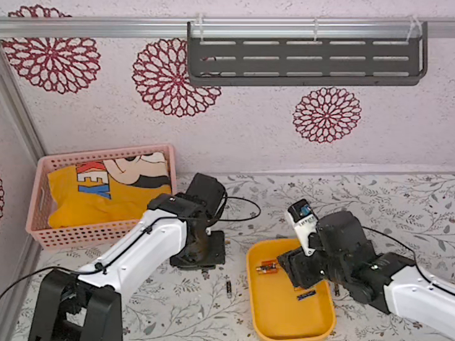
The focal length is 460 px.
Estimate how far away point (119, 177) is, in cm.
114.2
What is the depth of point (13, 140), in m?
1.118
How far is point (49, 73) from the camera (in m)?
1.044
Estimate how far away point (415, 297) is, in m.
0.593
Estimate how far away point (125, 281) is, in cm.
54.6
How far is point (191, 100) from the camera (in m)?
1.111
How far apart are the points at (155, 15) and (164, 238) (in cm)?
55.7
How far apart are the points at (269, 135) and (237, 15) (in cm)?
33.7
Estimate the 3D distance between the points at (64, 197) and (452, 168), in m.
1.020
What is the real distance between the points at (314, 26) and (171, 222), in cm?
54.5
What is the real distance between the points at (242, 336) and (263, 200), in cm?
37.3
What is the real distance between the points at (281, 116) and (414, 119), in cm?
34.0
